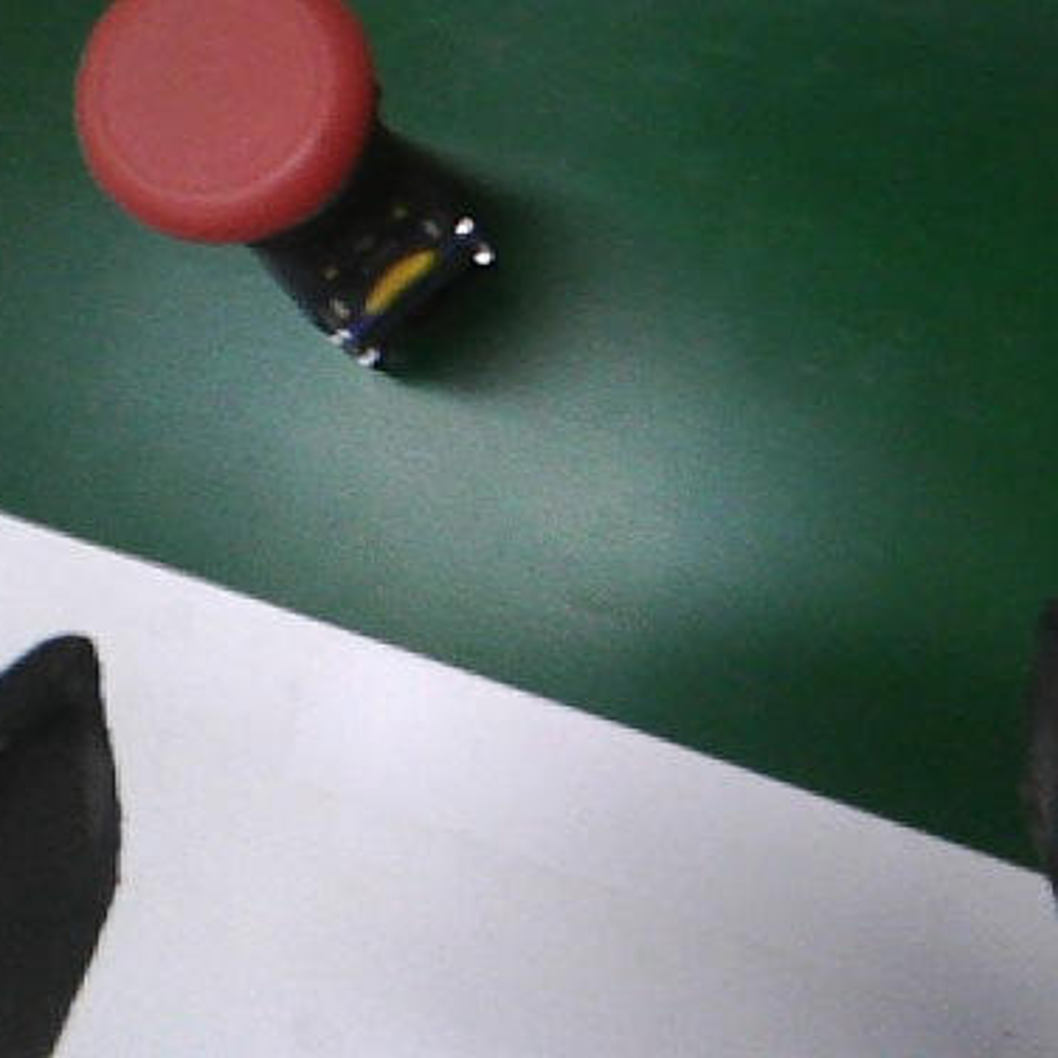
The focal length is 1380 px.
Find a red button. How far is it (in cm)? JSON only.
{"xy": [223, 74], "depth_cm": 16.1}
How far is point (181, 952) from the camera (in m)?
0.29
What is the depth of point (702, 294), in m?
0.23
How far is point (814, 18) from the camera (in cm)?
23.9
